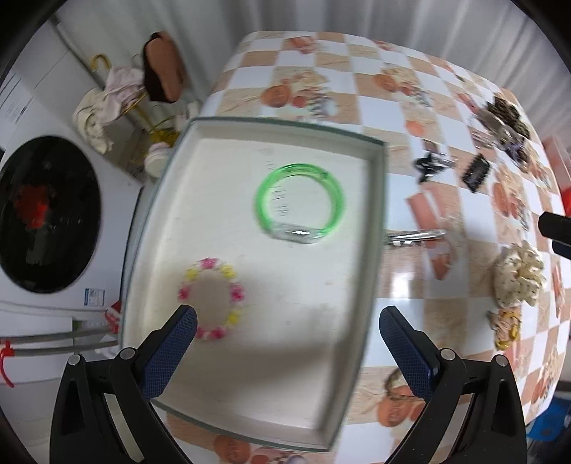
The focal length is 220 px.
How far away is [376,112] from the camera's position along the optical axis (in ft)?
0.79

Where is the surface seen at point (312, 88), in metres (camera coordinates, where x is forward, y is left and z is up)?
(0.255, -0.034, 0.220)

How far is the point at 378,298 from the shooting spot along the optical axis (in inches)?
7.40

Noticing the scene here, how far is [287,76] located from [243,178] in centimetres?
19.8

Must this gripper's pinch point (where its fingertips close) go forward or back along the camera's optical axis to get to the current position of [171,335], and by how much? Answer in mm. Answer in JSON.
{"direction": "back", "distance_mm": 53}

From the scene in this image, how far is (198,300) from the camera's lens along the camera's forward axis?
0.19 meters

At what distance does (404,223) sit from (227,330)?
7.88 inches

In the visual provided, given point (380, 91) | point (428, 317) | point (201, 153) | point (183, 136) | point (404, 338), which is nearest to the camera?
point (404, 338)

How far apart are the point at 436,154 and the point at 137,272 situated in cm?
36.9

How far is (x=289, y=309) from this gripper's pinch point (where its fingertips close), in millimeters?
59

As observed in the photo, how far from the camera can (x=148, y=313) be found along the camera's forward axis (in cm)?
19.0

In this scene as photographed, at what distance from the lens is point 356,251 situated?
196 millimetres

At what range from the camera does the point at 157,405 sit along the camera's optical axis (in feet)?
0.45

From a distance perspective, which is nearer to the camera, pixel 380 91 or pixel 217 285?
pixel 217 285

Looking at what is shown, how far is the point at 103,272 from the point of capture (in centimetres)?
64.5

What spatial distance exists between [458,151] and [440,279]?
187 mm

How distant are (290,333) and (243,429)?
0.11 meters

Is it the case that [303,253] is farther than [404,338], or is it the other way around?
[303,253]

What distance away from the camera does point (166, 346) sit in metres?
0.07

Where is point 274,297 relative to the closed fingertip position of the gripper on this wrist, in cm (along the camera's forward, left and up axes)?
(5.7, 1.1, -1.2)

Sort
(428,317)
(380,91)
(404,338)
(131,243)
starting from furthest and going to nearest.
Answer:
(131,243), (380,91), (428,317), (404,338)

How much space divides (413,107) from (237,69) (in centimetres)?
28.6

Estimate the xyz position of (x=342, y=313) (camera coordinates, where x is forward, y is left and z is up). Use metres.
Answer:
(0.184, -0.048, -0.061)

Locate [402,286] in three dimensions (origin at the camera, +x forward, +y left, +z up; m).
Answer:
(0.189, -0.110, -0.041)

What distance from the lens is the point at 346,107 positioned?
0.24 m

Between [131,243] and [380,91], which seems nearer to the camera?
[380,91]

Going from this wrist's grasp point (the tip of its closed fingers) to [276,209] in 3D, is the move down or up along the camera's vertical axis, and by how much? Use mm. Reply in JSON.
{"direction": "up", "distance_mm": 67}
